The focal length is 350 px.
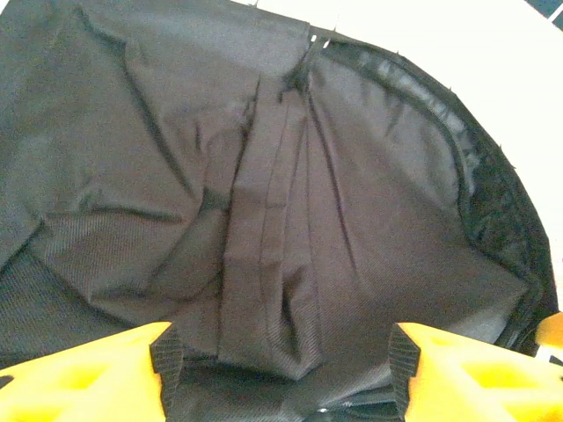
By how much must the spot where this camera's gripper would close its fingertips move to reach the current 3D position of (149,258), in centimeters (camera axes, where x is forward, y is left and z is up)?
(8.2, 6.7, 1.1)

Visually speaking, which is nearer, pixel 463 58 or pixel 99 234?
pixel 99 234

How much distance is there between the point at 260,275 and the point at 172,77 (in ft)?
0.484

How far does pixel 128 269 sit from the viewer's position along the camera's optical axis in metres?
0.170

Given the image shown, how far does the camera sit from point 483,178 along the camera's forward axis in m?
0.301

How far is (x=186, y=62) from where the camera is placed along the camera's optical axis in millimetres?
248

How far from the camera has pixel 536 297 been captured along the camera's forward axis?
24.9cm

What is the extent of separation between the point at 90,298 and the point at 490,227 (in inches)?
11.76

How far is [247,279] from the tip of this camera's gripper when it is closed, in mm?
95

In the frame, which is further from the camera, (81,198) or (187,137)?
(187,137)

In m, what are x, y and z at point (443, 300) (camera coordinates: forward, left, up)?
(0.236, -0.112, -0.059)

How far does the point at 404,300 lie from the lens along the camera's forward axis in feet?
0.764

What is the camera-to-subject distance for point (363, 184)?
0.284 metres

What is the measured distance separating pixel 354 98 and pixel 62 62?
0.726ft

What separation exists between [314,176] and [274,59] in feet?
0.341

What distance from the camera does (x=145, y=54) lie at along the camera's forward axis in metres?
0.235

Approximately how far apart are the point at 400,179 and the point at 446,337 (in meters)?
0.241

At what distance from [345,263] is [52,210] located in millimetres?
174

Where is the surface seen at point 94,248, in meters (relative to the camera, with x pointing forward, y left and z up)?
(0.165, 0.088, -0.017)

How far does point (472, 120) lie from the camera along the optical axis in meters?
0.300

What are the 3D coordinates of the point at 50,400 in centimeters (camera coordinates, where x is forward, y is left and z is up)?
(5.9, 3.9, -3.2)

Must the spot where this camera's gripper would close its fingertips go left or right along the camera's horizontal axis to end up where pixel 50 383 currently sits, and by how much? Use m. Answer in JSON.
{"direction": "left", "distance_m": 0.045}

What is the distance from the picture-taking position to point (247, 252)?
0.197 metres

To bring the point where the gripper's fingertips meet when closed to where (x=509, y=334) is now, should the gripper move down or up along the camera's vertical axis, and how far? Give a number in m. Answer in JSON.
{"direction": "down", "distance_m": 0.049}

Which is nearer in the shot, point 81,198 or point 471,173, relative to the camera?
point 81,198

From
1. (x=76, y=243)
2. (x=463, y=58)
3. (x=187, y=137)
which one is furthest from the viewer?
(x=463, y=58)

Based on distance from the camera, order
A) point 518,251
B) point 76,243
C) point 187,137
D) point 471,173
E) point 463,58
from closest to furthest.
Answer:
1. point 76,243
2. point 187,137
3. point 518,251
4. point 471,173
5. point 463,58
